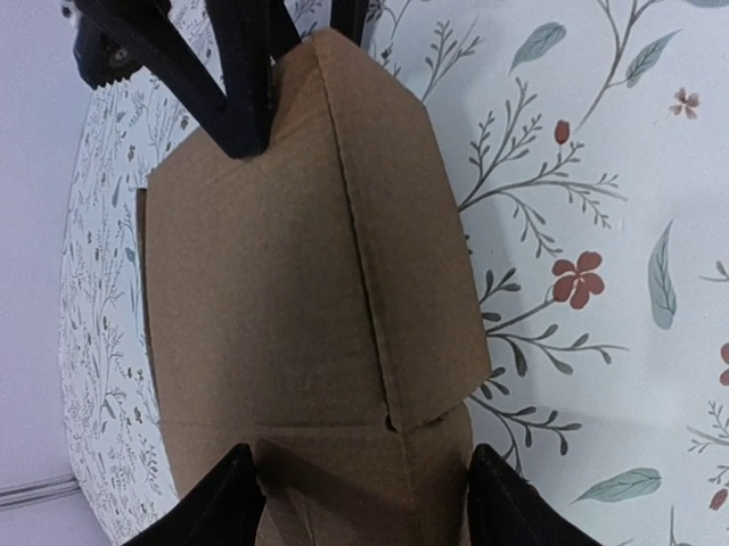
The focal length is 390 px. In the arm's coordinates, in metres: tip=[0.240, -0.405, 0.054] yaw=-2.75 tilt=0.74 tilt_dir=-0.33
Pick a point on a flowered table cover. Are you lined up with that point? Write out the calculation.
Flowered table cover: at (581, 113)
Going straight down, the gripper lands at: (362, 467)
Offset right in the picture ≈ 0.052 m
Offset up in the picture ≈ 0.103 m
Picture right, in the arm's axes = (cos(yaw), sin(yaw)) = (cos(-2.75), sin(-2.75)) = (-0.924, -0.382)
Picture up, in the arm's axes = (-sin(yaw), cos(yaw)) = (0.382, -0.924)
Move = offset right × picture right + offset up × picture up = 0.052 × (-0.924, -0.382) + 0.103 × (0.382, -0.924) = (-0.009, -0.115) m
Target = tip + move = (0.240, -0.405) + (-0.009, -0.115) = (0.231, -0.520) m
Length of the move = √((-0.009)² + (-0.115)²) = 0.115 m
Lined up (within 0.02 m)? 0.115 ≥ 0.02, so no
